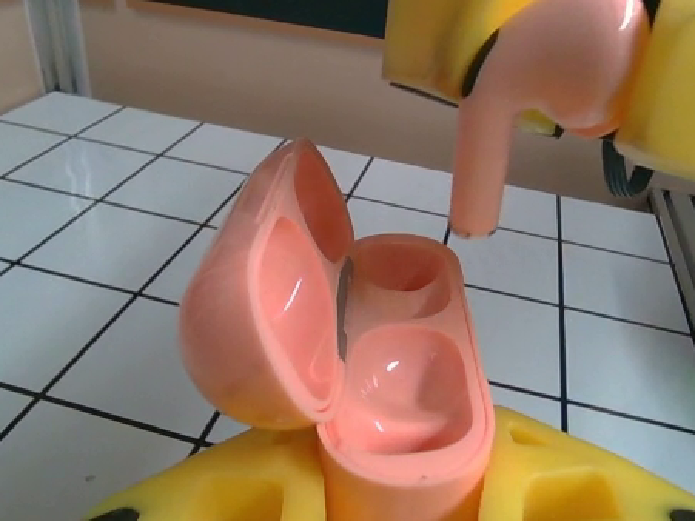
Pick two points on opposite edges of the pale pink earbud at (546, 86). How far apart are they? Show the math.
True size ≈ 2.6 cm
Endpoints: (455, 164), (643, 5)
Size in the image = √((643 − 455)² + (164 − 5)²) = 246 px
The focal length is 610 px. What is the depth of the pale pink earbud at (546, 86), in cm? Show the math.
Depth = focal length × true size ÷ size in the image = 610 × 2.6 ÷ 246 = 6.4 cm
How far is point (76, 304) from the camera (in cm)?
41.6
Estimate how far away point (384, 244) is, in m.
0.108
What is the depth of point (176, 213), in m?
0.526
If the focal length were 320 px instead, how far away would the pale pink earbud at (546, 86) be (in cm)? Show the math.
Depth = focal length × true size ÷ size in the image = 320 × 2.6 ÷ 246 = 3.4 cm
